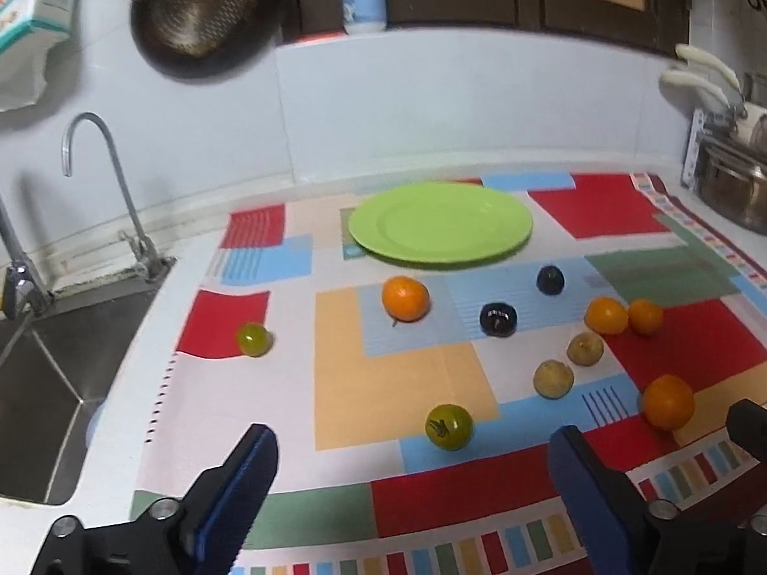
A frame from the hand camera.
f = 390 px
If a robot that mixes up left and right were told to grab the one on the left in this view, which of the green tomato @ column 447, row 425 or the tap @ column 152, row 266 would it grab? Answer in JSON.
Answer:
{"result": "the green tomato"}
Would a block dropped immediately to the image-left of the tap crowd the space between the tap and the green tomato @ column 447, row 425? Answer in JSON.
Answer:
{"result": "no"}
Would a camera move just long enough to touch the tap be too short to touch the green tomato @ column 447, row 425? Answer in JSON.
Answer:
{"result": "no"}
